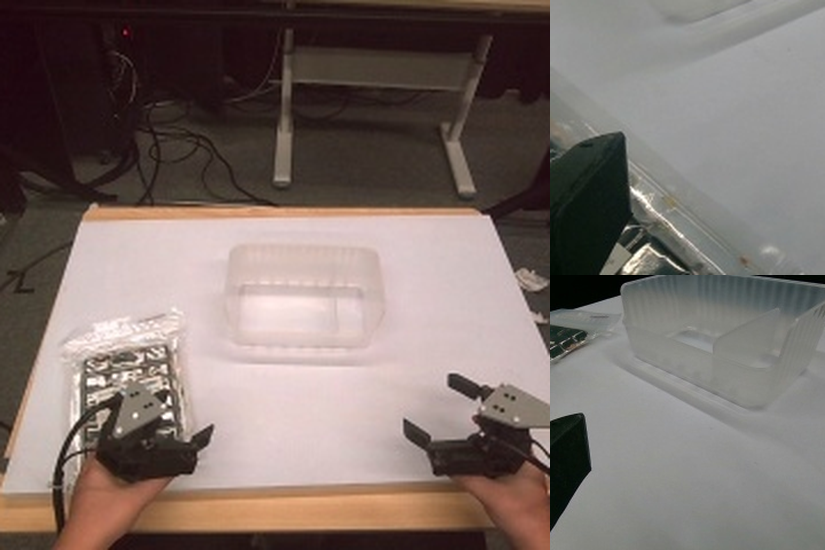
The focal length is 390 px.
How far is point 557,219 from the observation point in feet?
0.221

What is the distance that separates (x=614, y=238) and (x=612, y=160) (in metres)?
0.018

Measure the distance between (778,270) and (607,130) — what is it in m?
0.103

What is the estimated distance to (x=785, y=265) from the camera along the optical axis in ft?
0.480

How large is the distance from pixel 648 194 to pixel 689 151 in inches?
1.09

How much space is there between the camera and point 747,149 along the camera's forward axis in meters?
0.180

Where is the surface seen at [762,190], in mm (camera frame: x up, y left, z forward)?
(-23, -33, 167)

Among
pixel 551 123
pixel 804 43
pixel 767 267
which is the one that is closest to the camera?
pixel 767 267

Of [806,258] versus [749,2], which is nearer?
[806,258]

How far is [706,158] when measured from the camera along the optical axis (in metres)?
0.179

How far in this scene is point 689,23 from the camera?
0.788ft

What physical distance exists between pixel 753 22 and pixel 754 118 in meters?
0.079

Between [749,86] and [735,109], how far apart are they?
1.8 centimetres

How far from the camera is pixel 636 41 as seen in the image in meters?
0.233

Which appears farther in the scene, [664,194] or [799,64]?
[799,64]

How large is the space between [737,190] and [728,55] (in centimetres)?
8.8

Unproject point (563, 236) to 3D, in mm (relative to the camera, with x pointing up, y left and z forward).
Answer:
(-17, 21, 69)

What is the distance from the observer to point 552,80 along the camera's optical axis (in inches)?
8.54

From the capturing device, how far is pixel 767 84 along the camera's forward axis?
20.5cm

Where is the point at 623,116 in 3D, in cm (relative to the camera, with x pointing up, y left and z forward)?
(1.1, 3.1, 19.8)

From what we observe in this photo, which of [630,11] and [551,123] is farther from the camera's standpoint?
[630,11]

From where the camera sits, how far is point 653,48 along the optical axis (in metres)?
0.228

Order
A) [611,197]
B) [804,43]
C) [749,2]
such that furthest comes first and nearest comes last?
[749,2], [804,43], [611,197]
